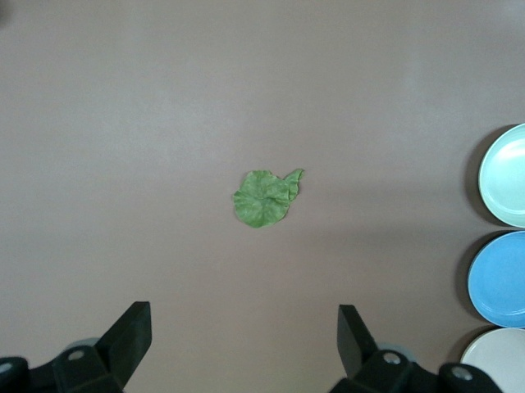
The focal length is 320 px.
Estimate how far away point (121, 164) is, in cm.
61.8
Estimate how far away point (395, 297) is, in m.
0.65
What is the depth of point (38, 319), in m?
0.66
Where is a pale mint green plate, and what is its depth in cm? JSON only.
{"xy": [502, 171], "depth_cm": 59.3}
